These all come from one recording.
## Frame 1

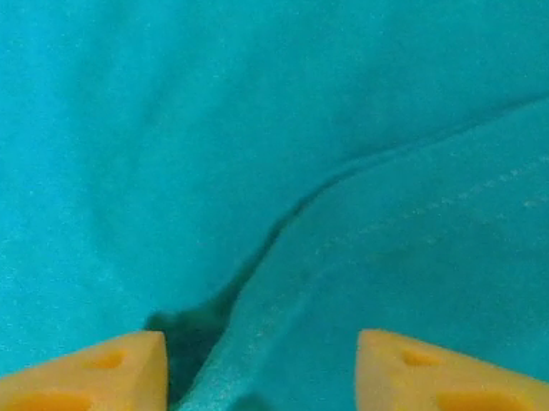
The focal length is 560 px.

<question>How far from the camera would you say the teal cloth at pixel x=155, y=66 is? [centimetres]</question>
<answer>Approximately 11.5 centimetres.</answer>
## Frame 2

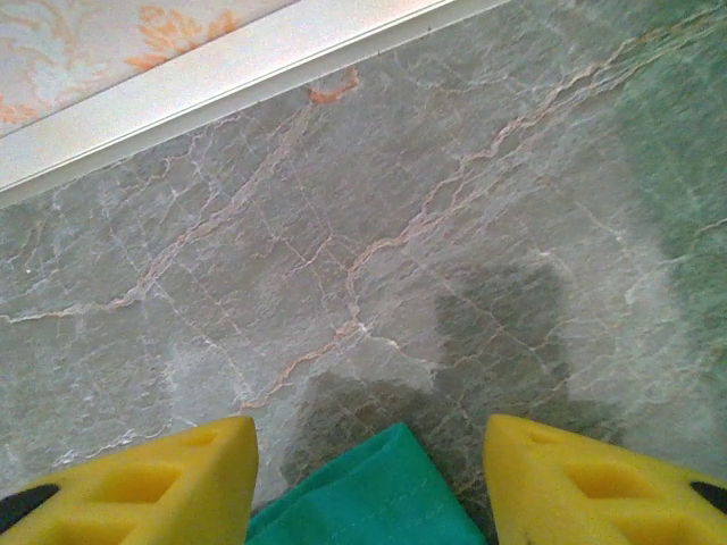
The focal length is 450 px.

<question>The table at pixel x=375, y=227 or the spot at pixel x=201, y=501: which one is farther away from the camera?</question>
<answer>The more distant is the table at pixel x=375, y=227.</answer>
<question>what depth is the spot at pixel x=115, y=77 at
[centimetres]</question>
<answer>The camera is 15.4 centimetres from the spot at pixel x=115, y=77.</answer>
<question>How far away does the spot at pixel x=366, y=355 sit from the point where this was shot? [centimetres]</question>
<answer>Around 10.7 centimetres.</answer>
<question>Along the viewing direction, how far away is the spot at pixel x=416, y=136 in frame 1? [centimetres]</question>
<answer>10.3 centimetres.</answer>
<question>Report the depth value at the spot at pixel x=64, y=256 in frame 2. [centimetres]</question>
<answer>I'd estimate 13.5 centimetres.</answer>
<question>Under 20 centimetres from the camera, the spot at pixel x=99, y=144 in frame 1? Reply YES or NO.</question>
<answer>YES</answer>
